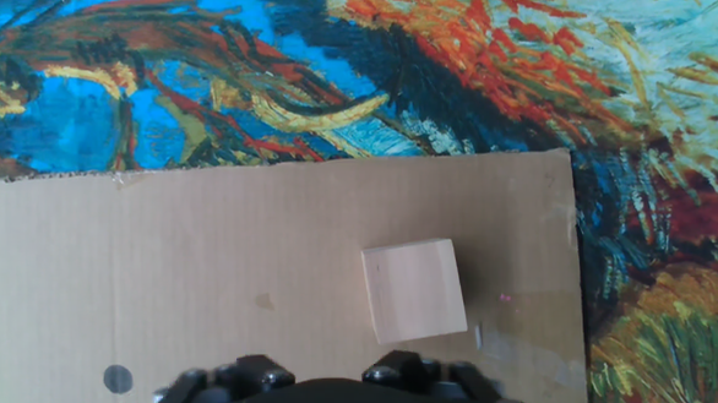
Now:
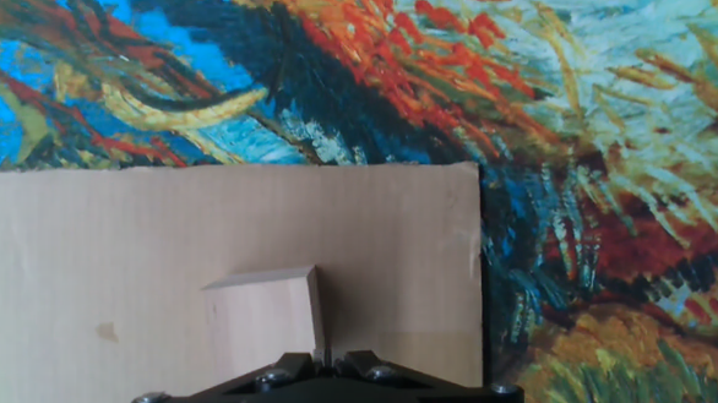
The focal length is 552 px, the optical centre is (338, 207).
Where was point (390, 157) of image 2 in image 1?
[494, 147]
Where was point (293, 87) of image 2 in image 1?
[410, 92]
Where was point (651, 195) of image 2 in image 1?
[710, 171]
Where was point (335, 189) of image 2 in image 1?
[450, 175]
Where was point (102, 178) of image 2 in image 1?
[256, 172]
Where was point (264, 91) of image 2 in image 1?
[385, 96]
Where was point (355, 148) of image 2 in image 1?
[465, 141]
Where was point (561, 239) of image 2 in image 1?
[640, 210]
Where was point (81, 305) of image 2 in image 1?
[240, 281]
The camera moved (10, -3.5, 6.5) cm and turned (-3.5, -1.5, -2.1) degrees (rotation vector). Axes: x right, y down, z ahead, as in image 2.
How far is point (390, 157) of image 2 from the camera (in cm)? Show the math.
In image 1: (494, 147)
Lens distortion: small
With the camera's turn undone = (494, 147) rotated by (3.5, 1.5, 2.1) degrees = (514, 118)
Parallax in x = 514 − 390 = 124 px
Pixels from centre = 514 − 338 = 176 px
Depth = (focal length × move right − pixels from centre × move ahead) / parallax = (552 × 10 − 176 × 6.5) / 124 = (5520 − 1144) / 124 = 4376 / 124 = 35.3 cm
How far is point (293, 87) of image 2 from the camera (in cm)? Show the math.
In image 1: (410, 92)
Lens distortion: small
With the camera's turn undone = (410, 92) rotated by (3.5, 1.5, 2.1) degrees = (431, 59)
Parallax in x = 431 − 293 = 138 px
Pixels from centre = 431 − 338 = 93 px
Depth = (focal length × move right − pixels from centre × move ahead) / parallax = (552 × 10 − 93 × 6.5) / 138 = (5520 − 604.5) / 138 = 4915.5 / 138 = 35.6 cm
